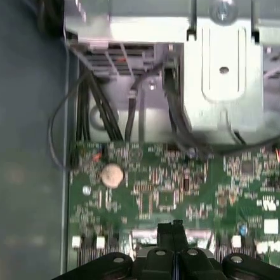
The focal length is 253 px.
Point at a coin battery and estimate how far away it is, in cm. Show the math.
Pixel: (112, 176)
Edges: (104, 185), (119, 165)
Size in the image = √((119 - 104)² + (185 - 165)²) = 25 px
Physical size ≈ 2.2 cm
Distance from the camera = focal length × physical size / size in the image = 253 × 2.2 / 25 = 22.3 cm
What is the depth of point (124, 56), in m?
0.18
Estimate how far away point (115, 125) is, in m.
0.24
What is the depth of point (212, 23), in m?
0.15
